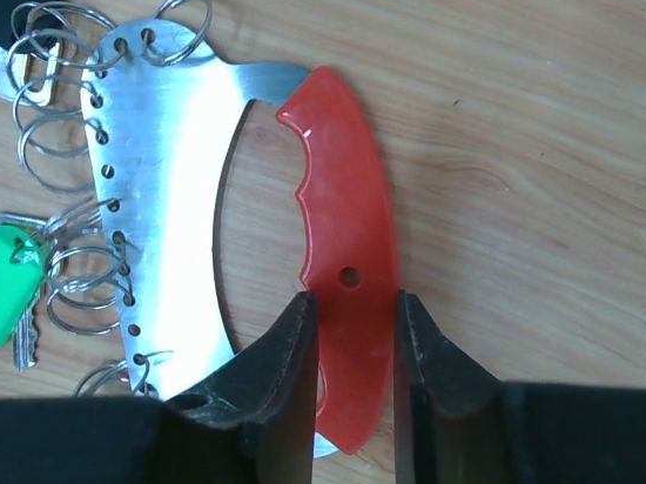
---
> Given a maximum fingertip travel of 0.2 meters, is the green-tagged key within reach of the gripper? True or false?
true
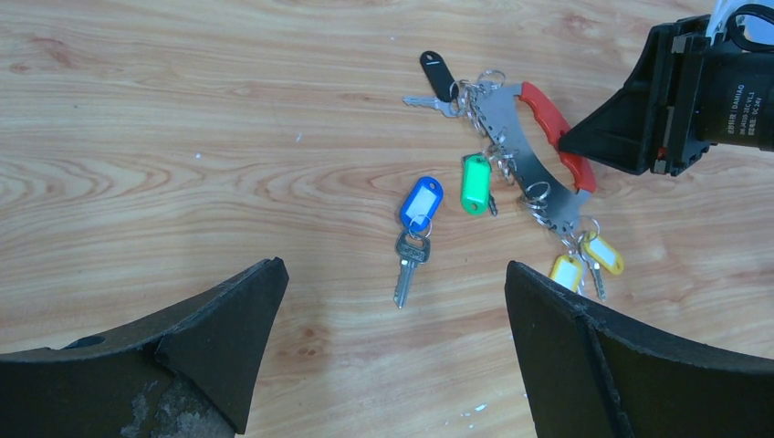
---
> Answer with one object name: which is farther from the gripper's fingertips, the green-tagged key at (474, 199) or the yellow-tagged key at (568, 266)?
yellow-tagged key
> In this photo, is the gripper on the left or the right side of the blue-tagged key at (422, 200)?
left
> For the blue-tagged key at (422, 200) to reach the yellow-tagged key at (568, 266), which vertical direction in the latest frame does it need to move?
down
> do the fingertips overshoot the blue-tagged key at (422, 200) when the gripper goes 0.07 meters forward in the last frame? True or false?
false
